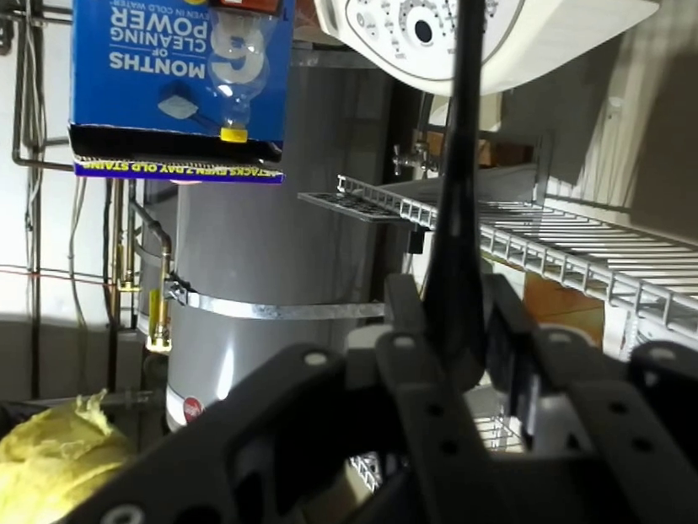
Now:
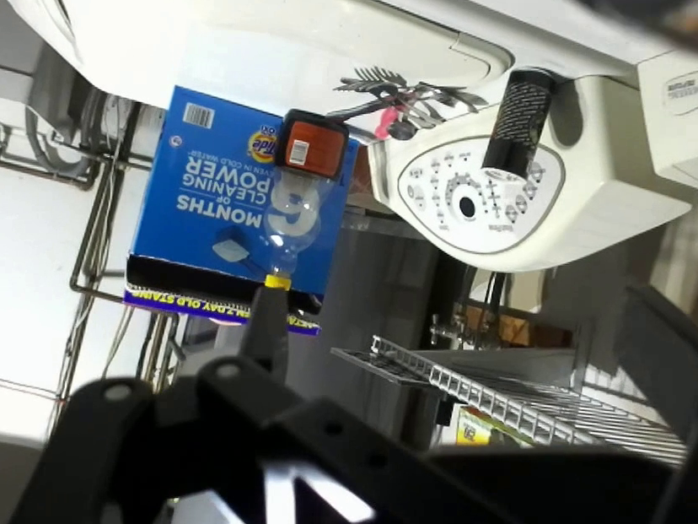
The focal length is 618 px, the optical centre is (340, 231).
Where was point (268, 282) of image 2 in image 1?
[224, 135]
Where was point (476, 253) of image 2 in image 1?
[436, 80]
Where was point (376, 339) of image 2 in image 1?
[341, 179]
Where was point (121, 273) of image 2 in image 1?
[65, 141]
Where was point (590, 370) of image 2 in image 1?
[552, 181]
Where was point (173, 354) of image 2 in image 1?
[137, 215]
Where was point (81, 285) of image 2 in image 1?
[25, 158]
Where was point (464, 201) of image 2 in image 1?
[419, 25]
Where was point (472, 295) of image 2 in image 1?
[431, 120]
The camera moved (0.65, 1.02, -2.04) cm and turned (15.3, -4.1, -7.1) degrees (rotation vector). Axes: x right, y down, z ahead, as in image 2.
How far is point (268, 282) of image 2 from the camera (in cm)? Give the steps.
In image 1: (224, 135)
Lens distortion: small
Corrected for the turn = (224, 135) rotated by (-15.3, 4.1, 7.1) degrees = (272, 290)
Shift in y = 290 - 282 = 8 px, too small to triangulate
Depth ≈ 86.0 cm
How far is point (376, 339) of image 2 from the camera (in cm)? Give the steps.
In image 1: (341, 179)
Lens distortion: small
Corrected for the turn = (341, 179) rotated by (-15.3, 4.1, 7.1) degrees = (382, 348)
Shift in y = 348 - 339 = 9 px, too small to triangulate
Depth ≈ 92.1 cm
